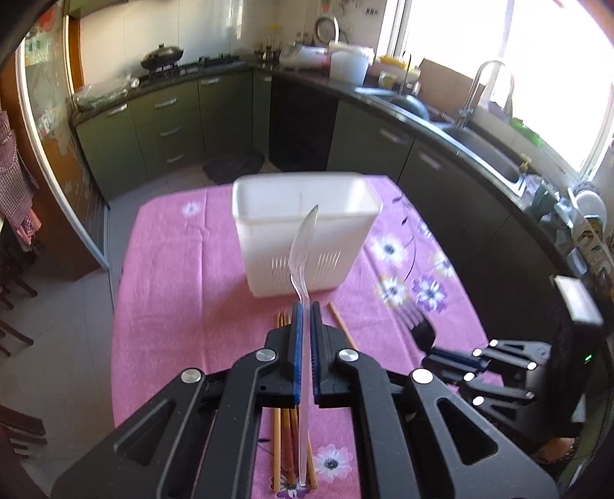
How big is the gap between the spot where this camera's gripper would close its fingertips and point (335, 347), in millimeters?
48

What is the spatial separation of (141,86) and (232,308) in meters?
1.618

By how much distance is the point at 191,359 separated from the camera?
25.6 centimetres

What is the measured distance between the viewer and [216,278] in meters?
0.334

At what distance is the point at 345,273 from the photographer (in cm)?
31.1

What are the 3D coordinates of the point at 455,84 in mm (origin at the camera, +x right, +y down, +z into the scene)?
(770, -855, 790)

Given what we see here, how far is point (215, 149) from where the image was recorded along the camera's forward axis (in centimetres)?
161.7

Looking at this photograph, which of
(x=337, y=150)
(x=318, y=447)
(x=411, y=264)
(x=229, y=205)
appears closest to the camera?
(x=318, y=447)

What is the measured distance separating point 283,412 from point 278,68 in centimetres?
159.8

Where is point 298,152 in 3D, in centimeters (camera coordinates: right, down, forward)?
(-3.5, -59.0, 131.8)

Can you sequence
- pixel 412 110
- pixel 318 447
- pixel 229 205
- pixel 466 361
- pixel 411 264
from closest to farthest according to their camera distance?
pixel 466 361
pixel 318 447
pixel 411 264
pixel 229 205
pixel 412 110

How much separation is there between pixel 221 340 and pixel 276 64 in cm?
172.1

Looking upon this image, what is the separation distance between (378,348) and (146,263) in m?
0.386

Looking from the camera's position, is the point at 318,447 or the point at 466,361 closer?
the point at 466,361

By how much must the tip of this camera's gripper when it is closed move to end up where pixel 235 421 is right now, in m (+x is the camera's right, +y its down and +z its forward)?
(-0.018, 0.009, -0.083)

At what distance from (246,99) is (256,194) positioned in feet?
5.340

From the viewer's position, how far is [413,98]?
83.4 cm

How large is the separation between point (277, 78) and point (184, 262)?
1.287 metres

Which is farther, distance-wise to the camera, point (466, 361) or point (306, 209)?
point (306, 209)

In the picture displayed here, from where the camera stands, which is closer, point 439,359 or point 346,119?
point 439,359

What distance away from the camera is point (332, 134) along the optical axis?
3.312 feet

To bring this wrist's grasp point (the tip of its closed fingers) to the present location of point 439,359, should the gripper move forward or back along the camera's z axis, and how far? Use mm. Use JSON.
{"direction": "forward", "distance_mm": 37}

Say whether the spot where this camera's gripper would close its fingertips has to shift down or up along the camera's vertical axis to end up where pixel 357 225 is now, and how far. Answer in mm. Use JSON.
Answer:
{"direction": "up", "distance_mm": 61}

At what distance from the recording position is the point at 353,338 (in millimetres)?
299

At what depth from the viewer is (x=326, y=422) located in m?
0.228

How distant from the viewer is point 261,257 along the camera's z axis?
0.800 feet

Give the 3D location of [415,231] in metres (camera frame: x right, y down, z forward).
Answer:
(0.225, -0.040, 0.441)
